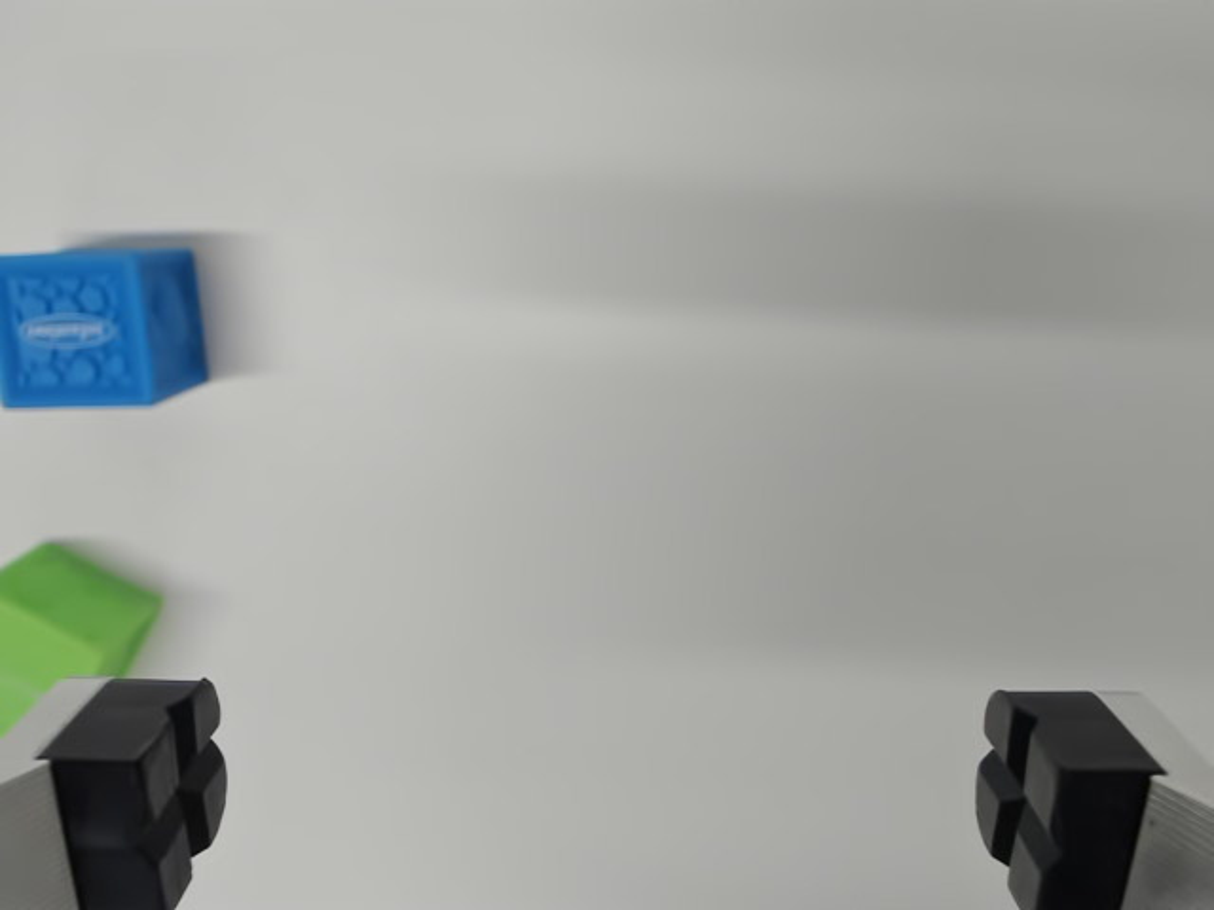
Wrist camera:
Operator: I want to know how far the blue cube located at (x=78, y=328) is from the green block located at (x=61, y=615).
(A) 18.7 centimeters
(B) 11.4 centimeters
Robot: B
